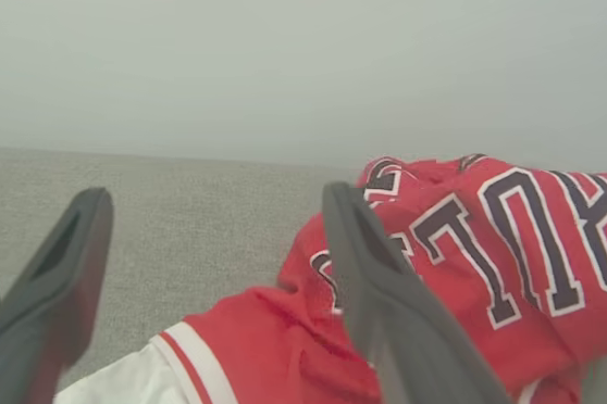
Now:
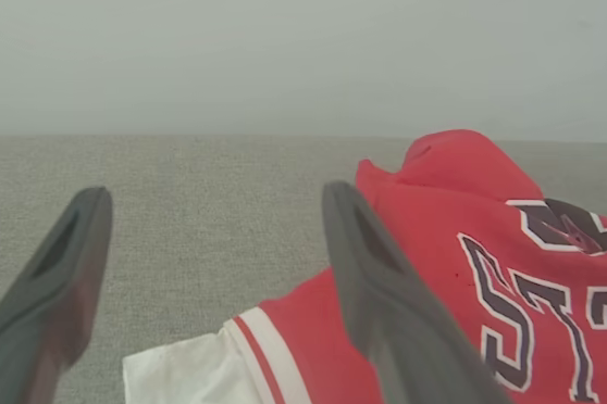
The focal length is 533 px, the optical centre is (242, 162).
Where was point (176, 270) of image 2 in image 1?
[226, 286]
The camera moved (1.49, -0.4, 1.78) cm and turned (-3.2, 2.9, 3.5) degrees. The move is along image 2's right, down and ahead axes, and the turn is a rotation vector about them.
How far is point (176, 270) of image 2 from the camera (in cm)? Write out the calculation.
Match in image 1: (226, 286)
Lens distortion: small
Without the rotation = (226, 286) rotated by (3.2, -2.9, -3.5) degrees = (206, 257)
Shift in x = 206 - 176 = 30 px
Pixels from centre = 206 - 242 = -36 px
Depth = (focal length × move right - pixels from centre × move ahead) / shift = (533 × 1.49 - (-36) × 1.78) / 30 = (794.17 - (-64.08)) / 30 = 858.25 / 30 = 28.6 cm
